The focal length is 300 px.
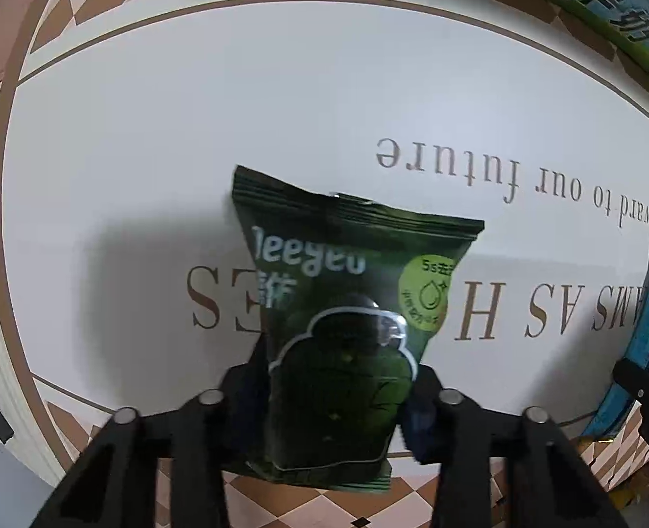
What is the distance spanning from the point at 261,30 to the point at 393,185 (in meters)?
0.080

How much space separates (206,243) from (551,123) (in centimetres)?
15.3

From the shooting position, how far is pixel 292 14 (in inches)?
3.44

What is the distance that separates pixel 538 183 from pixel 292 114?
0.335ft

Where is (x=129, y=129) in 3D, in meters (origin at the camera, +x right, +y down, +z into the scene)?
(-0.081, -0.055, 0.097)

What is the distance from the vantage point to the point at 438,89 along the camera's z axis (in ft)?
0.310

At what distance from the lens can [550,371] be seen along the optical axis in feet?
0.383

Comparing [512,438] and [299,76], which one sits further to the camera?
[299,76]

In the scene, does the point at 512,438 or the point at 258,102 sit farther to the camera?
the point at 258,102

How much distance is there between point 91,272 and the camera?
0.109 meters

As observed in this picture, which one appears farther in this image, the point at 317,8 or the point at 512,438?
the point at 317,8

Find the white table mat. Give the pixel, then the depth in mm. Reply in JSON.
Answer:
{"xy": [180, 124], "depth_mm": 98}

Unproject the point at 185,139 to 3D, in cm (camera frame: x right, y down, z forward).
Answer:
(-5.3, -4.7, 9.9)

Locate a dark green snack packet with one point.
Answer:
(346, 315)

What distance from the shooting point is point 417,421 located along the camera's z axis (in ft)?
0.247

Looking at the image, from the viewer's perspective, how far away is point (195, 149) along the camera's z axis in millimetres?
100

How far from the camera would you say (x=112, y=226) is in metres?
0.105

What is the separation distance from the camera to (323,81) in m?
0.095

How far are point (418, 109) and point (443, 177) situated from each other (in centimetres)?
2.7
